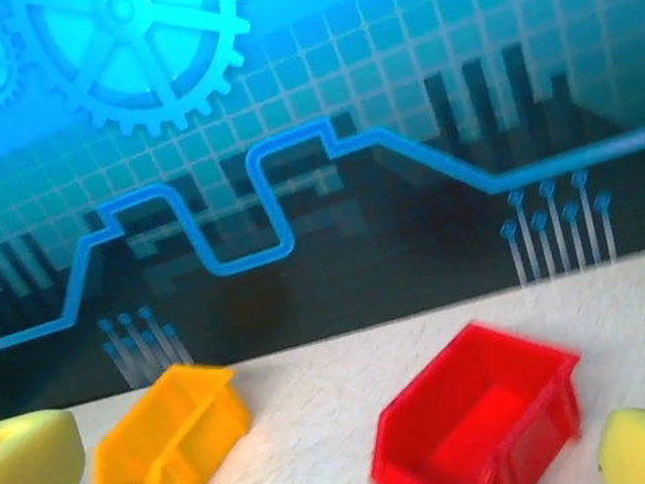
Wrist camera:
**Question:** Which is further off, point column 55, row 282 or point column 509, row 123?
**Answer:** point column 55, row 282

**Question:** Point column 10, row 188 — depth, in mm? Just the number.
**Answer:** 714

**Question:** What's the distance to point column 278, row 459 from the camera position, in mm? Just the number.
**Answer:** 588

